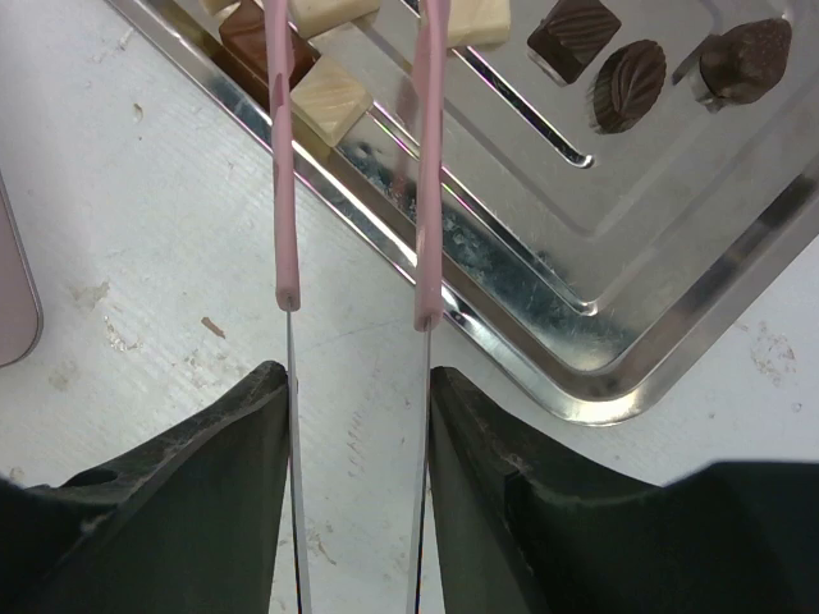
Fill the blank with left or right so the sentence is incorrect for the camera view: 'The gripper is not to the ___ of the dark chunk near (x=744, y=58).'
Left

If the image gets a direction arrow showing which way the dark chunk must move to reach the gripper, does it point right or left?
Left

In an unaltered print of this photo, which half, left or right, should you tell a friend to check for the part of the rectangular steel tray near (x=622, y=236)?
Right

